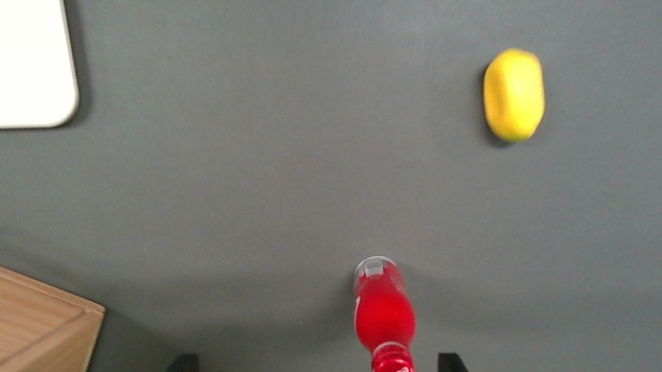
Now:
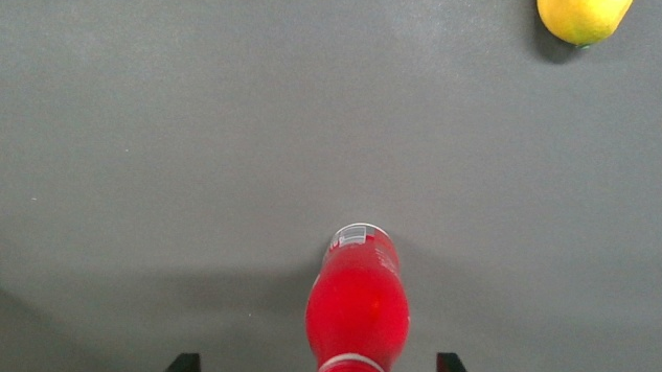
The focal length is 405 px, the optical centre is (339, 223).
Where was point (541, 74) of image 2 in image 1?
[491, 155]
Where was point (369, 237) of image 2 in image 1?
[385, 269]
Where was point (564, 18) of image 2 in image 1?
[502, 127]
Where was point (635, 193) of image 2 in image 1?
[557, 229]
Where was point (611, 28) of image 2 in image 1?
[530, 134]
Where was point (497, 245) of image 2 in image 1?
[467, 266]
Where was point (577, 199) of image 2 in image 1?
[520, 234]
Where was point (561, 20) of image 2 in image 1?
[500, 128]
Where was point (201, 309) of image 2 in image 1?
[265, 319]
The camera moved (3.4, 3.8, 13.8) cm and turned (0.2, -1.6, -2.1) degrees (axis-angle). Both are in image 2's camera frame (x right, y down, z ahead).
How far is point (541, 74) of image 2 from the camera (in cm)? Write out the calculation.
Match in image 1: (491, 155)
Lens distortion: small
Without the rotation = (491, 155) rotated by (-0.2, 1.6, 2.1) degrees = (506, 162)
Parallax in y = 162 - 74 = 88 px
Pixels from centre = 162 - 223 = -61 px
Depth = (focal length * move down - pixels from centre * move ahead) / parallax = (405 * 3.8 - (-61) * 13.8) / 88 = (1539 - (-841.8)) / 88 = 2380.8 / 88 = 27.1 cm
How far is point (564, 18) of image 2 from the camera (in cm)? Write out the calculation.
Match in image 1: (502, 127)
Lens distortion: small
Without the rotation = (502, 127) rotated by (-0.2, 1.6, 2.1) degrees = (519, 134)
Parallax in y = 134 - 18 = 116 px
Pixels from centre = 134 - 223 = -89 px
Depth = (focal length * move down - pixels from centre * move ahead) / parallax = (405 * 3.8 - (-89) * 13.8) / 116 = (1539 - (-1228.2)) / 116 = 2767.2 / 116 = 23.9 cm
